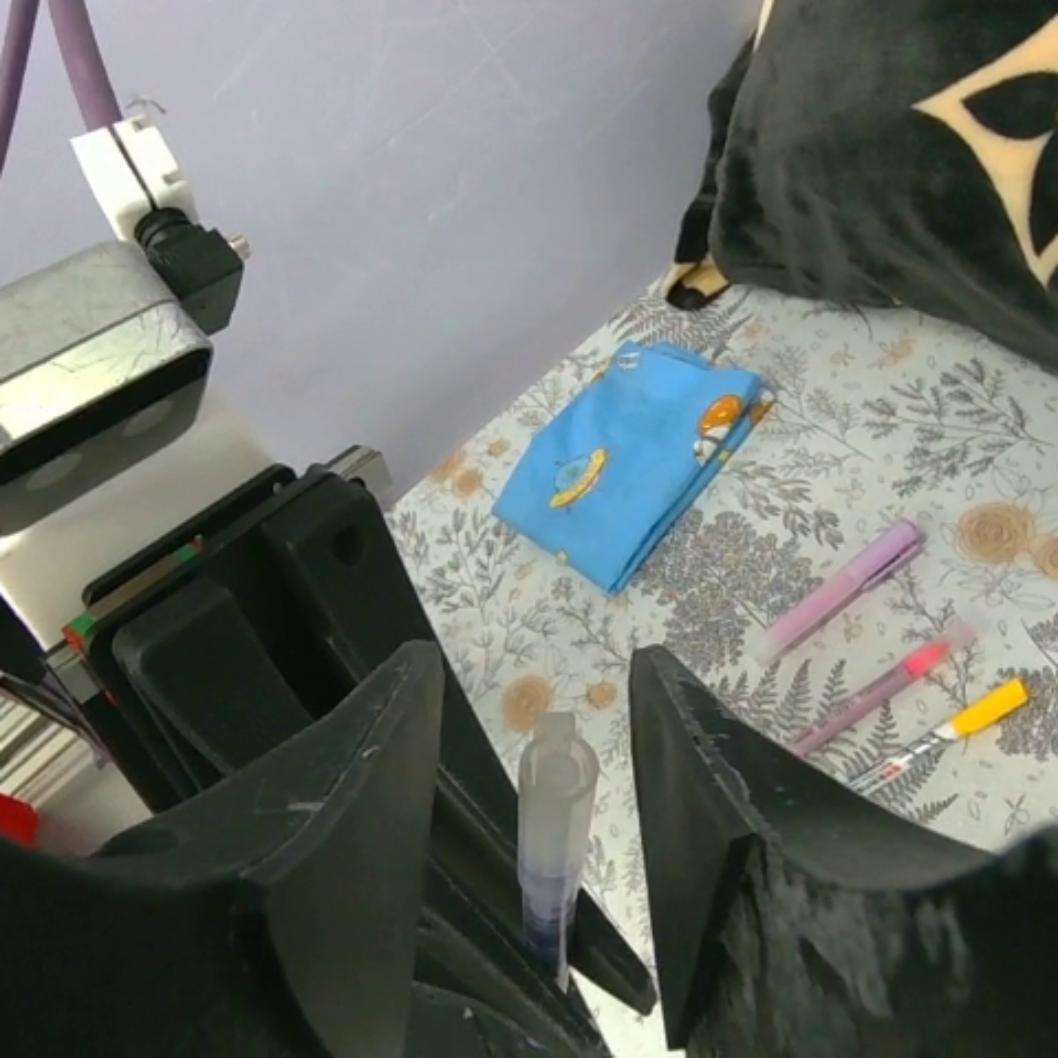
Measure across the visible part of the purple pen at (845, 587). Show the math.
True span ≈ 11.6 cm
Endpoints: (760, 659), (917, 528)
Span in pixels = sqrt((917 - 760)^2 + (659 - 528)^2) = 204 px
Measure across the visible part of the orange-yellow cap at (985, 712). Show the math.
True span ≈ 3.8 cm
Endpoints: (956, 731), (1023, 688)
Span in pixels = sqrt((1023 - 956)^2 + (731 - 688)^2) = 80 px
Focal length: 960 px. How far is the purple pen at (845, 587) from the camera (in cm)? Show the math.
Depth = focal length * true span / span in pixels = 960 * 11.6 / 204 = 54.6 cm
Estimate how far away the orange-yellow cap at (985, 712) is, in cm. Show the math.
Depth = focal length * true span / span in pixels = 960 * 3.8 / 80 = 45.6 cm
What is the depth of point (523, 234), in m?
0.782
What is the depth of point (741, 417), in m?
0.650
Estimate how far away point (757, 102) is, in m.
0.596
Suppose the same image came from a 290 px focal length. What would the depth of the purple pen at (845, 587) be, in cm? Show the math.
Depth = focal length * true span / span in pixels = 290 * 11.6 / 204 = 16.5 cm
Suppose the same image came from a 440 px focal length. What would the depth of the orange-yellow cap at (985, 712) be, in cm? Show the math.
Depth = focal length * true span / span in pixels = 440 * 3.8 / 80 = 20.9 cm
